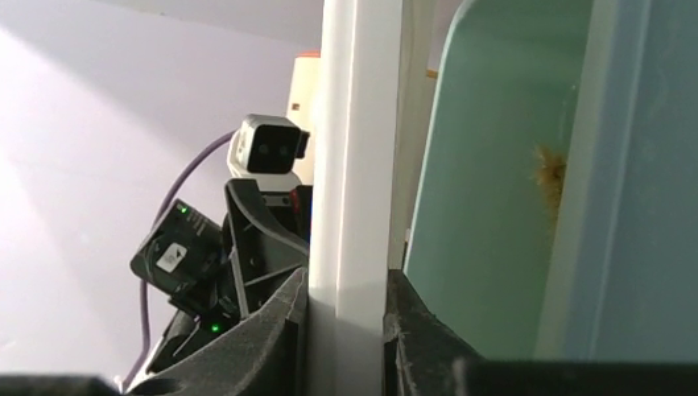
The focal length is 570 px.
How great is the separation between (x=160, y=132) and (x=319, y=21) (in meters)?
0.35

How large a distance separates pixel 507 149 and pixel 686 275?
19.5cm

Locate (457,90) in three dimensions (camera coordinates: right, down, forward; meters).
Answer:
(0.065, -0.064, 0.343)

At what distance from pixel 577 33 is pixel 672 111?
172 mm

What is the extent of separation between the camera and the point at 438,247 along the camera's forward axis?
34.2cm

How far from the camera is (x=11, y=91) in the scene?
1.01m

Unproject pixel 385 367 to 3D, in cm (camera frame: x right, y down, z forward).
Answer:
(0.7, 3.2, 10.7)

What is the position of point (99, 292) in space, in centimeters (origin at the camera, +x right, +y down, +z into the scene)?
(-43.8, 16.7, 102.3)

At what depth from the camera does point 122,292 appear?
1.03 metres

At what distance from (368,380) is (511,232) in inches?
9.91

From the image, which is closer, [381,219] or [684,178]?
[381,219]

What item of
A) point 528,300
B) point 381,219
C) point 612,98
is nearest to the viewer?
point 381,219

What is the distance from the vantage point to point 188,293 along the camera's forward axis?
0.48 metres

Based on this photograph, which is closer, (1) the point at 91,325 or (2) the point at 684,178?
(2) the point at 684,178

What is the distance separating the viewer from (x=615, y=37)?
147 mm

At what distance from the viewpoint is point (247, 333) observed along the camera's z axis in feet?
0.32

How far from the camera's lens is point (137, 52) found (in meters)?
1.02

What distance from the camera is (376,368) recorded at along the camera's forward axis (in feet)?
0.36

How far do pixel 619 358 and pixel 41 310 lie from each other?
1.07m

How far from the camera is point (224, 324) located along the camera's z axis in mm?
493

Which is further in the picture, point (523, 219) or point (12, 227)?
point (12, 227)

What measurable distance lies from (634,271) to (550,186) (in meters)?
0.19

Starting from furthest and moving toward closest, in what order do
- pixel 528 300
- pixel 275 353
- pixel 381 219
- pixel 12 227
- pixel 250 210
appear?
pixel 12 227 > pixel 250 210 > pixel 528 300 > pixel 381 219 > pixel 275 353
